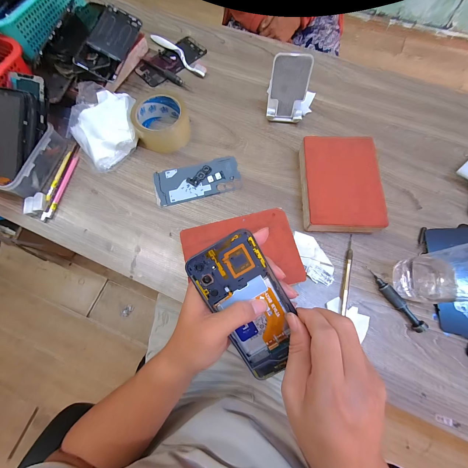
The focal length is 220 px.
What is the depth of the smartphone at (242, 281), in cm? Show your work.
Edge pixels: (210, 246), (284, 369)
Real size across the line of sight: about 15.2 cm
Size in pixels = sqrt((284 - 210)^2 + (369 - 246)^2) = 144 px
Distance from the camera = focal length * real size / size in pixels = 220 * 15.2 / 144 = 23.2 cm
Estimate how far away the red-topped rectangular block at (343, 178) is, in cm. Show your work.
Edge pixels: (343, 137), (343, 232)
Real size across the line of sight: about 15.8 cm
Size in pixels = 232 - 137 = 95 px
Distance from the camera = focal length * real size / size in pixels = 220 * 15.8 / 95 = 36.6 cm
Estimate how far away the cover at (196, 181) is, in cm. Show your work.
Edge pixels: (155, 192), (239, 172)
Real size across the line of sight: about 15.6 cm
Size in pixels = sqrt((239 - 155)^2 + (192 - 172)^2) = 86 px
Distance from the camera = focal length * real size / size in pixels = 220 * 15.6 / 86 = 39.9 cm
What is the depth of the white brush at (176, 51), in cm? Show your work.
Edge pixels: (152, 34), (204, 77)
Real size across the line of sight: about 15.0 cm
Size in pixels = sqrt((204 - 152)^2 + (77 - 34)^2) = 67 px
Distance from the camera = focal length * real size / size in pixels = 220 * 15.0 / 67 = 49.3 cm
